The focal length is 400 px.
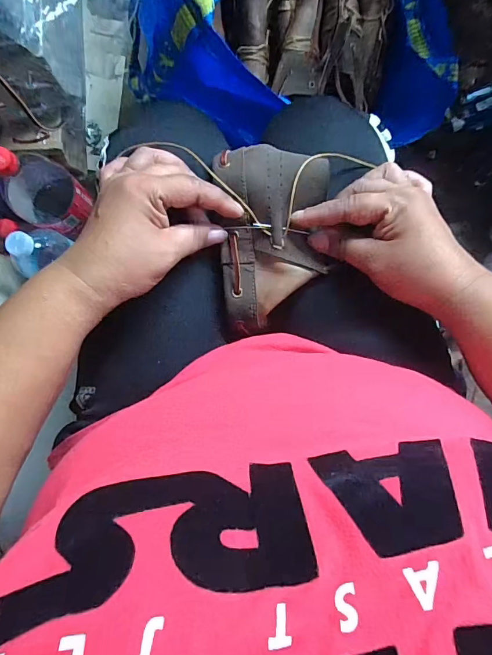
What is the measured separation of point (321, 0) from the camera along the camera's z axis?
553 mm

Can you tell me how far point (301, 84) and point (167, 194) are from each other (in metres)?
0.42

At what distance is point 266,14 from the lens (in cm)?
56.3

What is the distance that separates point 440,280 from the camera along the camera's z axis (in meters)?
0.27

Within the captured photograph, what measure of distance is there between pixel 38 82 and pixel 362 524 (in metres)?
0.59

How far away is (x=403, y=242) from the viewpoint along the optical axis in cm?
27.5

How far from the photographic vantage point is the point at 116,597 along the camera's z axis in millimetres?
126

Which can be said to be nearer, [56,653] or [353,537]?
[56,653]

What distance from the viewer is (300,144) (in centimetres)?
37.3

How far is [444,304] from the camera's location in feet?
0.90

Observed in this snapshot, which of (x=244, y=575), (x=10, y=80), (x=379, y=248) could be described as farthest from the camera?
(x=10, y=80)

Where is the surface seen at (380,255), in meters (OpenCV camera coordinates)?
(0.096, -0.051, 0.284)

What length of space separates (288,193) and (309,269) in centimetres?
6.1

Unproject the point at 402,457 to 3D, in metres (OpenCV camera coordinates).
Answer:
(0.066, 0.055, 0.169)

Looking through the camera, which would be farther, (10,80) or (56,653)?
(10,80)

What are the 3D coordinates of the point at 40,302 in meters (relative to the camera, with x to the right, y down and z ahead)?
(-0.127, -0.016, 0.246)

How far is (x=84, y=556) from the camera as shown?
0.14 meters

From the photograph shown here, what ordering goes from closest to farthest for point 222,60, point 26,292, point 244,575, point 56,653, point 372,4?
point 56,653 → point 244,575 → point 26,292 → point 222,60 → point 372,4

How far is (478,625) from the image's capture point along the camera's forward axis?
117mm

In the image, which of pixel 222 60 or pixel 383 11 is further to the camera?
pixel 383 11

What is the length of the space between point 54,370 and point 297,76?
21.17 inches

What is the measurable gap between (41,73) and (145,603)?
1.890 ft

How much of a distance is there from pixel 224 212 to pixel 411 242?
0.441ft
